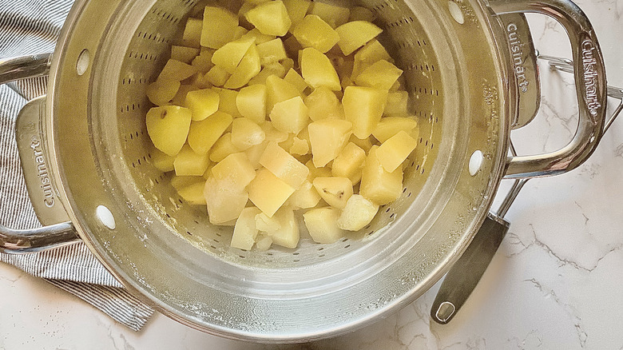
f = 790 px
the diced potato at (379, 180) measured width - 3 cm
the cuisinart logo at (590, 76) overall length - 4 cm
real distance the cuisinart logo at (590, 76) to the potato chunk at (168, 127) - 24 cm
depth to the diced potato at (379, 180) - 46 cm
